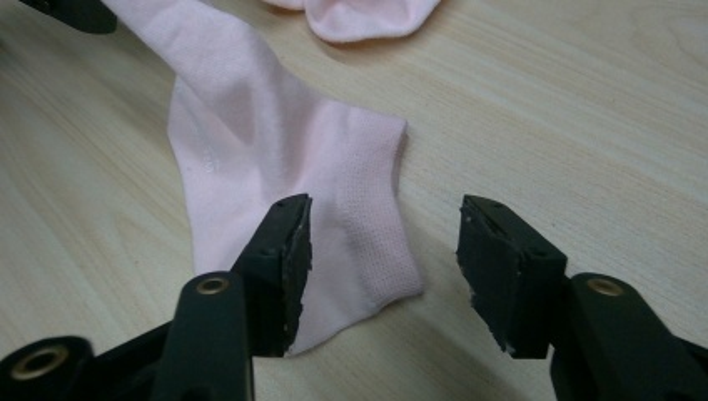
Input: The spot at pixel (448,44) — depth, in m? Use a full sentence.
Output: By my estimate, the spot at pixel (448,44) is 0.155 m from the camera.
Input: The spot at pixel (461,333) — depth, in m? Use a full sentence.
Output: By my estimate, the spot at pixel (461,333) is 0.110 m from the camera.
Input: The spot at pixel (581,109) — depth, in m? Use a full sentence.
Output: By my estimate, the spot at pixel (581,109) is 0.133 m from the camera.
